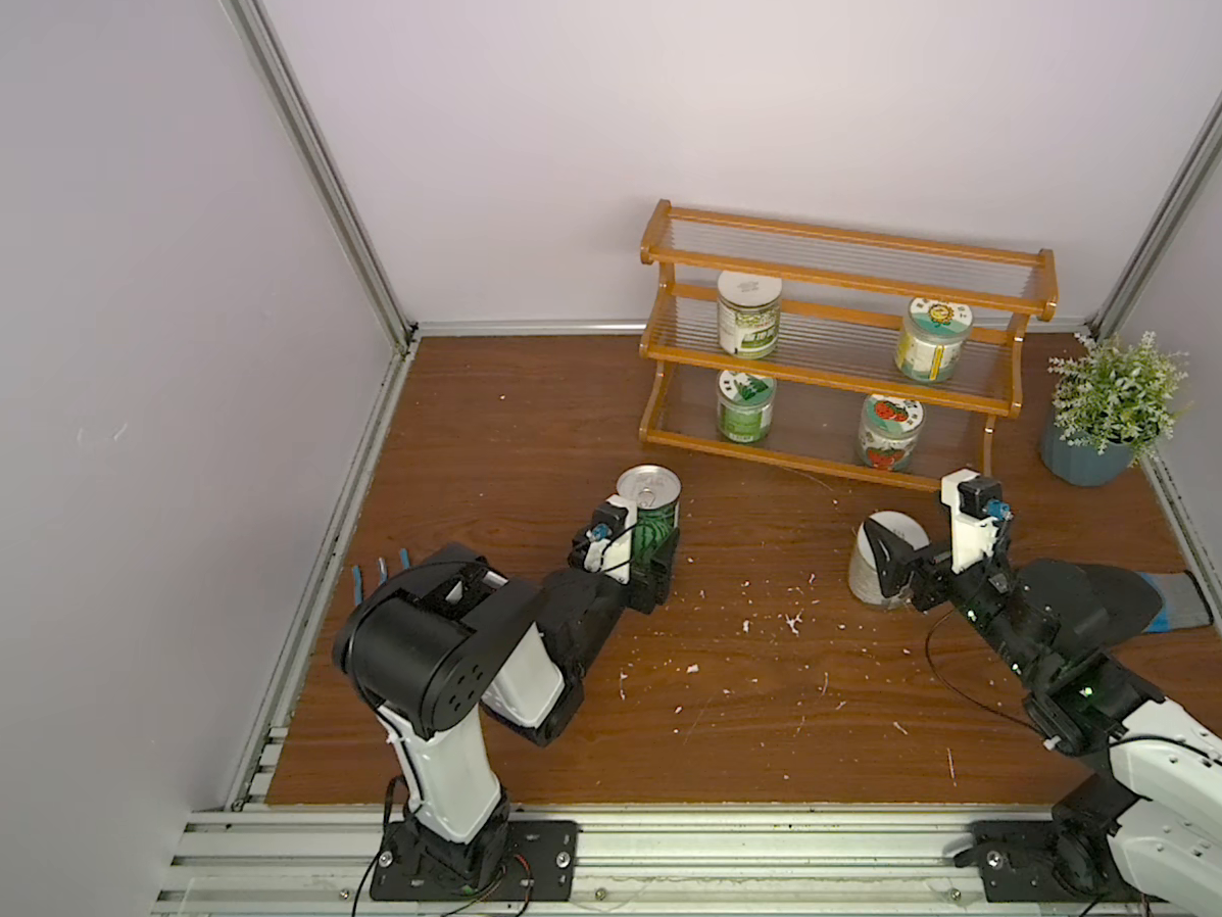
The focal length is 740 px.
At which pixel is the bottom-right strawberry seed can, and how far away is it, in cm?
(887, 440), 98.5 cm
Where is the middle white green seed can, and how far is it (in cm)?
(748, 302), 91.9 cm
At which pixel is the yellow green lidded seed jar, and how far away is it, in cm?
(934, 338), 90.6 cm
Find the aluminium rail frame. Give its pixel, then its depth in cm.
(657, 886), 74.0 cm
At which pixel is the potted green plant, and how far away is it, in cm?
(1112, 406), 90.0 cm
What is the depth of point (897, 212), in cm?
108.5
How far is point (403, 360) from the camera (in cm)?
124.4
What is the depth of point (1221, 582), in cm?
99.3
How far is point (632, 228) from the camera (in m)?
0.921
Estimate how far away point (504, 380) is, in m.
1.186
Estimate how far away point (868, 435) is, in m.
1.001
